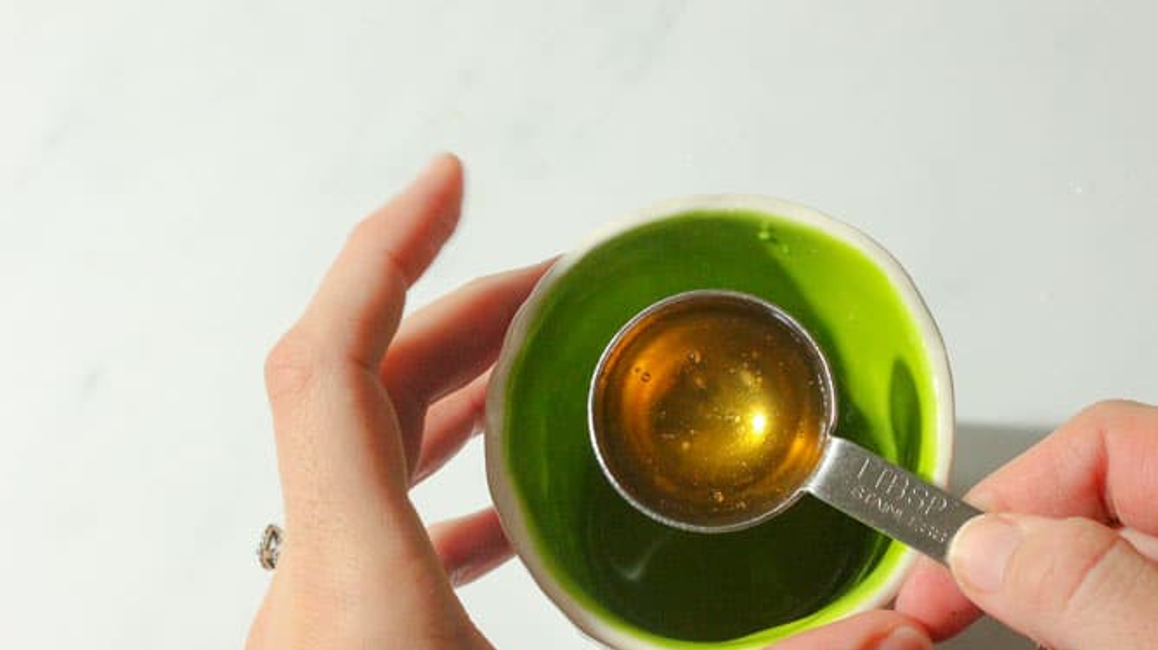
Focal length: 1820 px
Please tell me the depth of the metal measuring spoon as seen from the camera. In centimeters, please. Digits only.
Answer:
35.5
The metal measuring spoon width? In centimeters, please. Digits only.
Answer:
4.4
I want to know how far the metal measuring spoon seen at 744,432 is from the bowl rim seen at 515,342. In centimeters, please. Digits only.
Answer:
5.5
